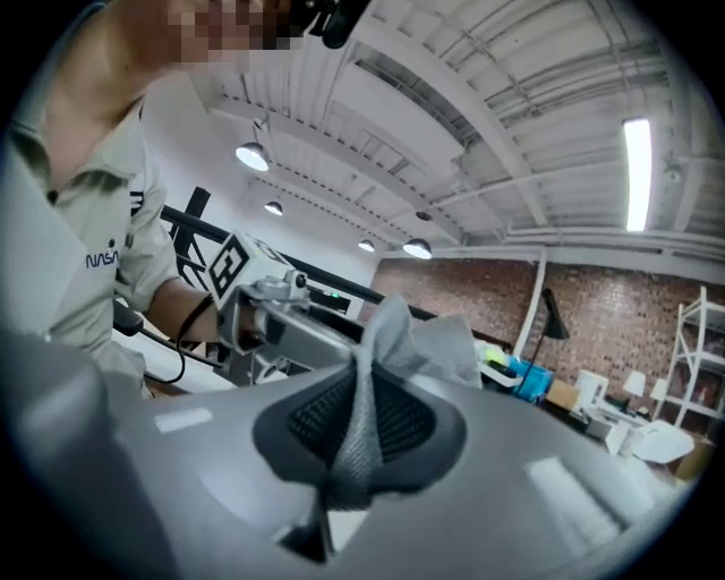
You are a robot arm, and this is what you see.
Measured from the camera, the farther of the point at (229,186) and the point at (321,145) is the point at (229,186).
The real-world distance between the point at (229,186) and the point at (321,145) is approximately 11.2 feet.
Of the point at (432,223) and the point at (520,271), the lower depth value goes to the point at (520,271).
When the point at (287,206) and the point at (389,167) are compared by camera distance, the farther is the point at (287,206).
The point at (337,181) appears at a camera distance of 12.1 feet.
A string stretched from the point at (432,223) to the point at (287,206) would measure 13.9 feet.
